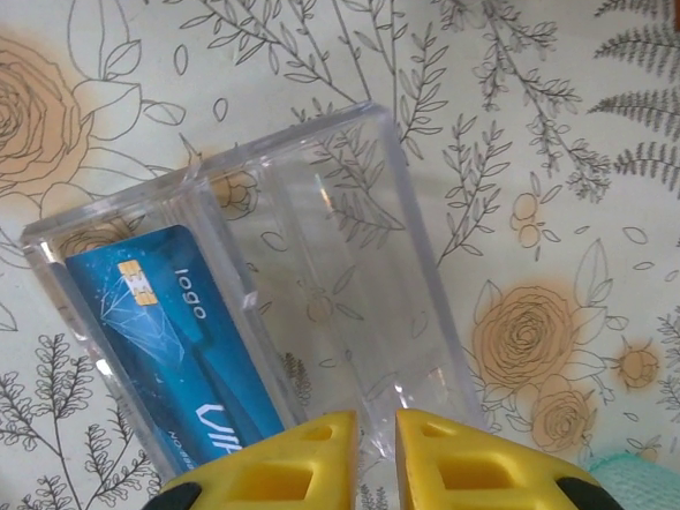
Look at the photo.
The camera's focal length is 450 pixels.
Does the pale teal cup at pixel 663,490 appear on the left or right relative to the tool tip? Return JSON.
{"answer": "right"}
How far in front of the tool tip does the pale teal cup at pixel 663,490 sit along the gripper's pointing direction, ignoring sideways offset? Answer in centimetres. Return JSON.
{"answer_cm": 3.7}
